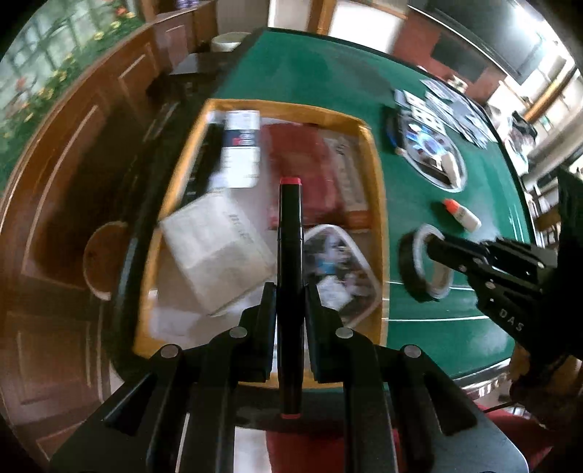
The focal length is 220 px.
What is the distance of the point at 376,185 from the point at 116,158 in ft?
3.61

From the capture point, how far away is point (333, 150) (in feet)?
0.89

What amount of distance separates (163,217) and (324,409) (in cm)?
26.1

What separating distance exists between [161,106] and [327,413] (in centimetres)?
152.3

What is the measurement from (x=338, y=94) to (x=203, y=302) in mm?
406

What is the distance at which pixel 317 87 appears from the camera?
353 millimetres

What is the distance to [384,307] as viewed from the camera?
192mm

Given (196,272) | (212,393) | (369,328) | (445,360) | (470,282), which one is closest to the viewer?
(212,393)

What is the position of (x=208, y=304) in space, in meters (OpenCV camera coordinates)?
(-0.067, 0.054, 0.171)

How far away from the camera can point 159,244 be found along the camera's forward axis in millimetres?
188

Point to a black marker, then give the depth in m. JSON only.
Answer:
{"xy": [290, 254], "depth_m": 0.118}

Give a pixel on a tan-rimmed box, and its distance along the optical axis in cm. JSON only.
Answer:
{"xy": [379, 203], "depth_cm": 22.8}

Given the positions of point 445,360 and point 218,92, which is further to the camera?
point 218,92

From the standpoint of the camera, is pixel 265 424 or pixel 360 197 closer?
pixel 265 424

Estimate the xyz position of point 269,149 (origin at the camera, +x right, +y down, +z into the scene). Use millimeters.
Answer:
(-26, -108, 257)

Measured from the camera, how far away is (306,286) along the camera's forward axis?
0.12 metres

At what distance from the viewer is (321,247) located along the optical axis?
0.687 ft

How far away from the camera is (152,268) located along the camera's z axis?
0.18 meters

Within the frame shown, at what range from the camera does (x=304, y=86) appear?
0.35m
